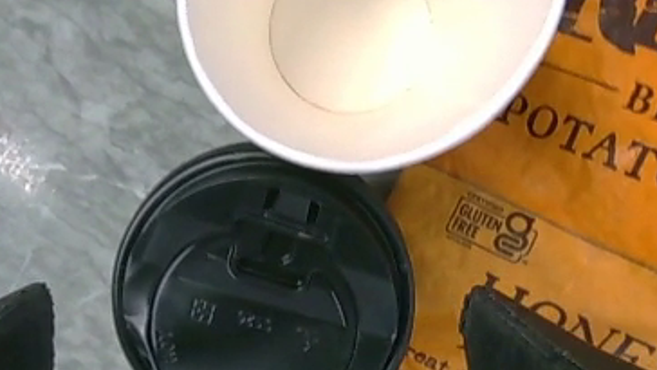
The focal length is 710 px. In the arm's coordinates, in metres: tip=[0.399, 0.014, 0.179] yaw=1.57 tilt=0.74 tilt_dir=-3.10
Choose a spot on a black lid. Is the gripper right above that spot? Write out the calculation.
Black lid: at (262, 282)
Spot straight below the gripper: (272, 257)
Offset right in the image ~ -0.003 m
Offset up in the image ~ -0.008 m
Image right, in the arm's axes = (cos(yaw), sin(yaw)) = (cos(1.57), sin(1.57)) = (0.001, 1.000)
Image up, in the arm's axes = (-sin(yaw), cos(yaw)) = (-1.000, 0.001)
Move = offset right * image right + offset up * image up = -0.003 * (0.001, 1.000) + (-0.008) * (-1.000, 0.001) = (0.008, -0.003) m
New position = tip + move = (0.399, 0.014) + (0.008, -0.003) = (0.407, 0.011) m
Length of the move = sqrt(0.008**2 + (-0.003)**2) = 0.009 m
Lined up (within 0.02 m)? 0.009 < 0.02, so yes
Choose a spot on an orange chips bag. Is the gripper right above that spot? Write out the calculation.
Orange chips bag: at (639, 195)
Spot straight below the gripper: (272, 257)
Offset right in the image ~ 0.133 m
Offset up in the image ~ 0.009 m
Image right, in the arm's axes = (cos(yaw), sin(yaw)) = (cos(1.57), sin(1.57)) = (0.001, 1.000)
Image up, in the arm's axes = (-sin(yaw), cos(yaw)) = (-1.000, 0.001)
Move = offset right * image right + offset up * image up = 0.133 * (0.001, 1.000) + 0.009 * (-1.000, 0.001) = (-0.009, 0.133) m
New position = tip + move = (0.399, 0.014) + (-0.009, 0.133) = (0.390, 0.147) m
Length of the move = sqrt((-0.009)**2 + 0.133**2) = 0.133 m
Lined up (within 0.02 m)? 0.133 >= 0.02, so no
